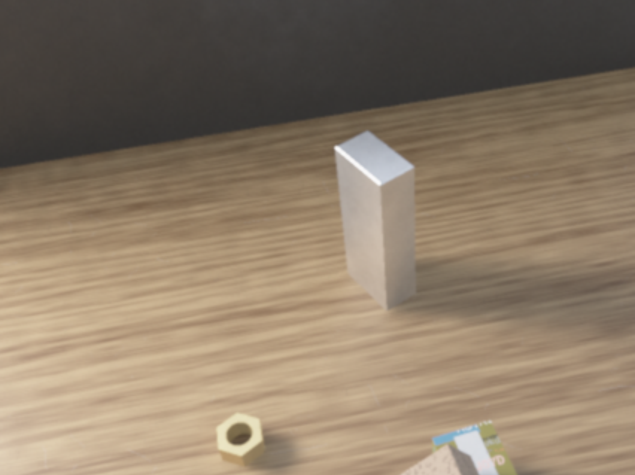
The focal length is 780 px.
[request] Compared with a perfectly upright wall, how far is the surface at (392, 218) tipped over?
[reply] 0°
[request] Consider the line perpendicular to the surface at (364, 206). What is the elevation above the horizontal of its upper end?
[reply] 0°
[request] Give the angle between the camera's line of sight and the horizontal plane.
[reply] 45°
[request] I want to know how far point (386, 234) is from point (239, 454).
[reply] 159 mm
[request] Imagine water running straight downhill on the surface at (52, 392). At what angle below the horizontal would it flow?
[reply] 0°
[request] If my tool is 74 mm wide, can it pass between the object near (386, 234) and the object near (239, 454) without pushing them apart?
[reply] yes
